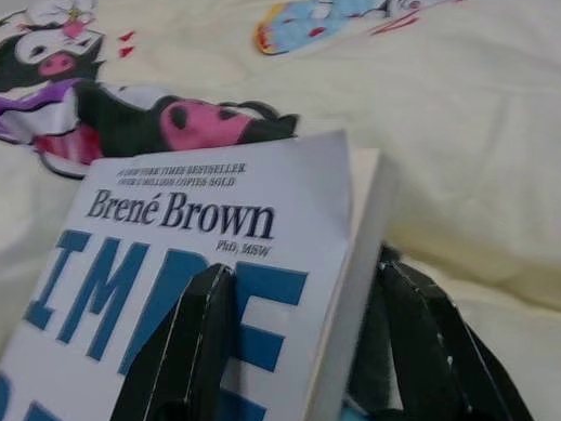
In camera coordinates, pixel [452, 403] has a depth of 0.073 metres.
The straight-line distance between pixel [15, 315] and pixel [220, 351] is 0.148 metres.
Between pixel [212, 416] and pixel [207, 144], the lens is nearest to pixel [212, 416].
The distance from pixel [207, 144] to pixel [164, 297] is 0.068 metres.
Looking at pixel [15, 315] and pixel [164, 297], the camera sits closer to pixel [164, 297].
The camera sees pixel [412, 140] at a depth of 0.191 metres.
